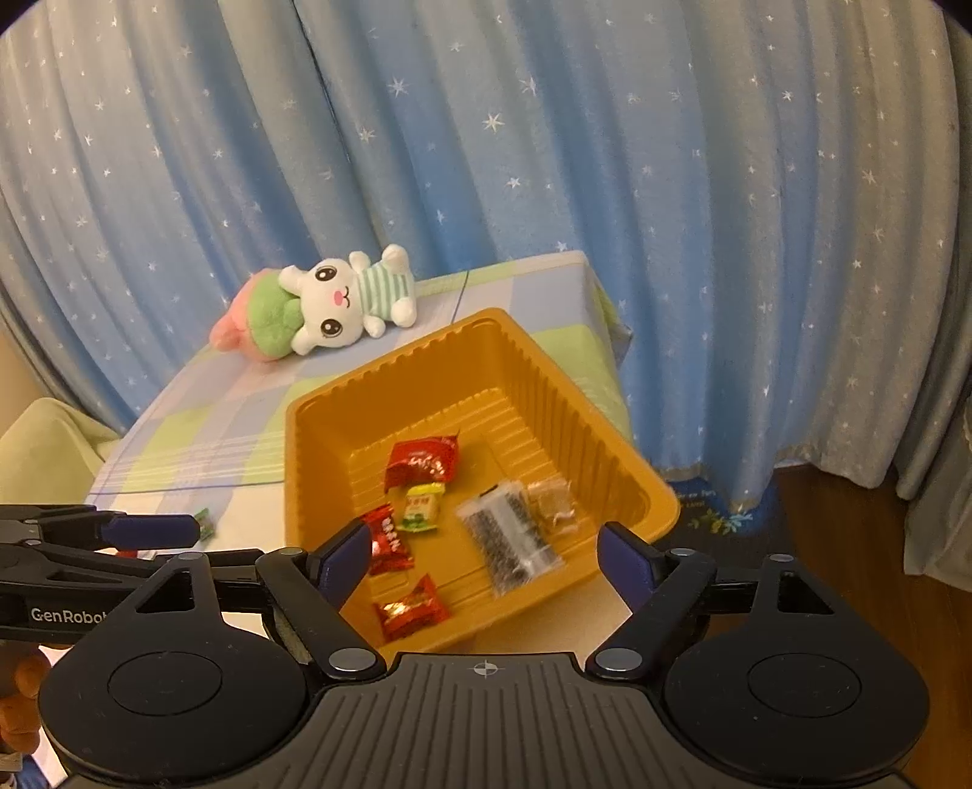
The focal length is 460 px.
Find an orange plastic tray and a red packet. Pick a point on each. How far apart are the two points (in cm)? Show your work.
Orange plastic tray: at (477, 379), depth ≈ 41.9 cm
Red packet: at (420, 461), depth ≈ 33.8 cm
Difference in the image plane ≈ 8.0 cm
Depth difference = 41.9 − 33.8 = 8.1 cm
Total distance = √(difference in the image plane² + depth difference²) = √(8.0² + 8.1²) = 11.4 cm
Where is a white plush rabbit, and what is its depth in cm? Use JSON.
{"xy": [345, 300], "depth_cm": 56.2}
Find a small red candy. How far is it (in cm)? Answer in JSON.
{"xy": [389, 555], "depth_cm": 30.3}
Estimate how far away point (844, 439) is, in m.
0.90
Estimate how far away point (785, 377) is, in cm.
79.8
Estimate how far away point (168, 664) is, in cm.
4.6
